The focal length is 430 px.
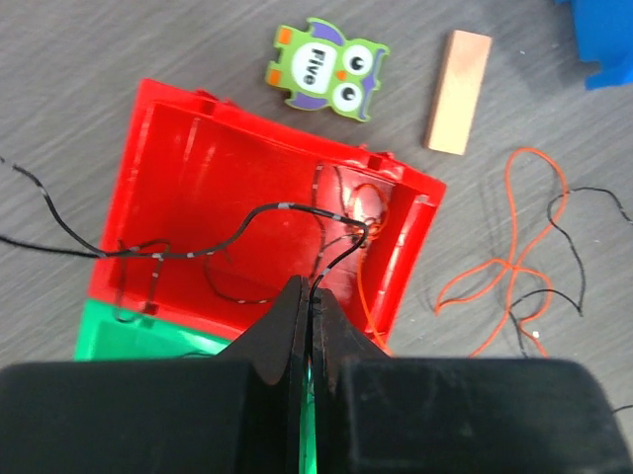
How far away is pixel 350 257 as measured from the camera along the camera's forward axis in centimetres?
30.8

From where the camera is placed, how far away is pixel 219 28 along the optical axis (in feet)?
0.907

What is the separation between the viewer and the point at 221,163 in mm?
293

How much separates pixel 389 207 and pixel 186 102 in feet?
0.493

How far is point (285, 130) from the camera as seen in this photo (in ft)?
0.707

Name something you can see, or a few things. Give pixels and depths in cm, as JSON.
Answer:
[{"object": "red bin", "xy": [167, 138], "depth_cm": 24.9}]

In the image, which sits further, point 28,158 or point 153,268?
point 28,158

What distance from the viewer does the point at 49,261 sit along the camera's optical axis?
30.9 centimetres

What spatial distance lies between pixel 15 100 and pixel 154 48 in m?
0.101

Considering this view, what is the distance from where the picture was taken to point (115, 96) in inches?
11.21

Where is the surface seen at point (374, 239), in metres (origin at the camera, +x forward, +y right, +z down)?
(0.302, 0.041, 0.002)

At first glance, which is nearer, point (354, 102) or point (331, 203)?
point (354, 102)

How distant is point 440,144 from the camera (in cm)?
27.9

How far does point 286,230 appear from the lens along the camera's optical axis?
30.4cm

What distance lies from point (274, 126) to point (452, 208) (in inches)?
5.95

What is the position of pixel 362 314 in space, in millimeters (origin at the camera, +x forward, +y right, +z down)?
(286, 31, 52)

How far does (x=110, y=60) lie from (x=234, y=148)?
98 millimetres

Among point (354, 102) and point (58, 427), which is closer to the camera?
point (58, 427)
